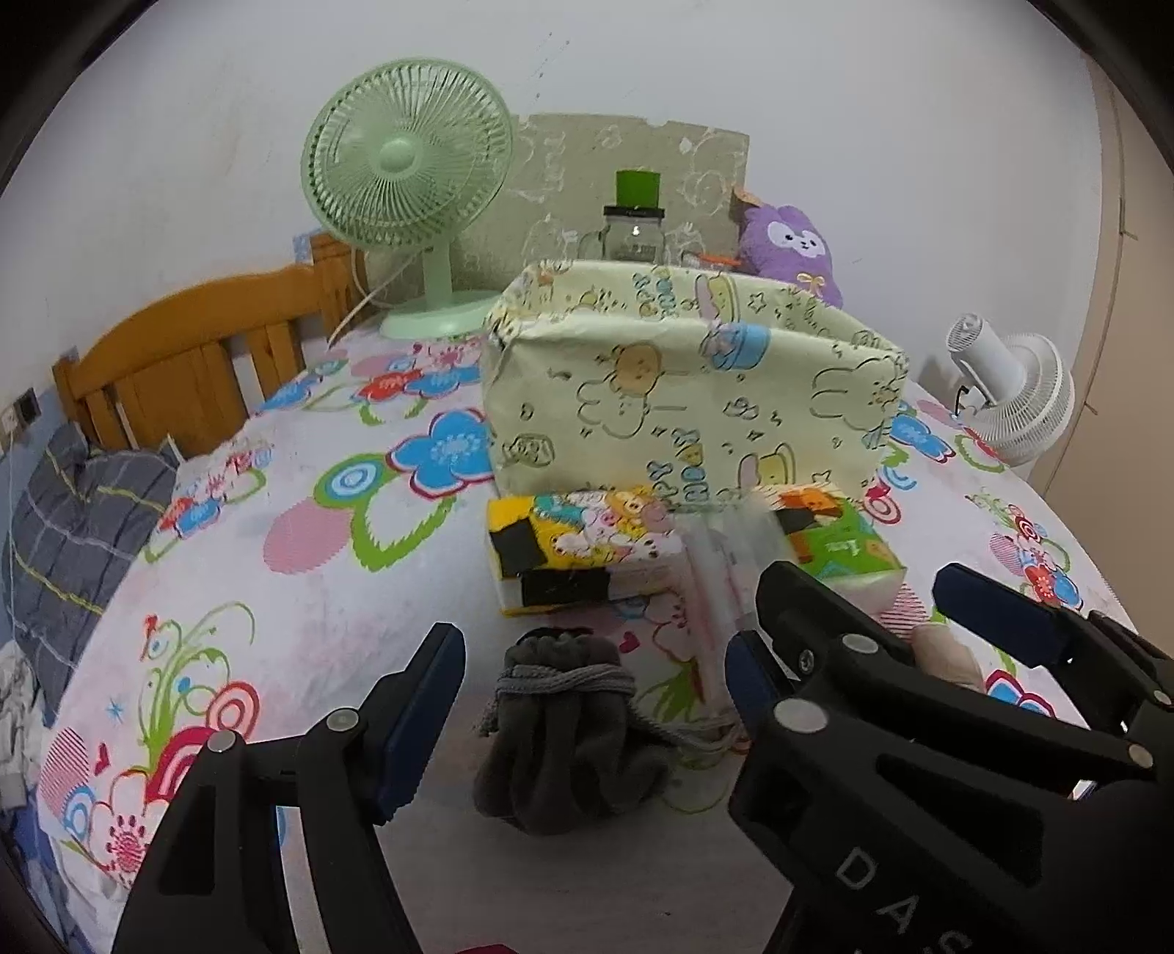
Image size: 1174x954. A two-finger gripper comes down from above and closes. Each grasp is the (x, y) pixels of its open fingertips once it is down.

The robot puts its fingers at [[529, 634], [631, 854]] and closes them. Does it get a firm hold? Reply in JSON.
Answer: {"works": true}

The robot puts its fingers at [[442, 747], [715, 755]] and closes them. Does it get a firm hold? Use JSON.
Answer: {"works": true}

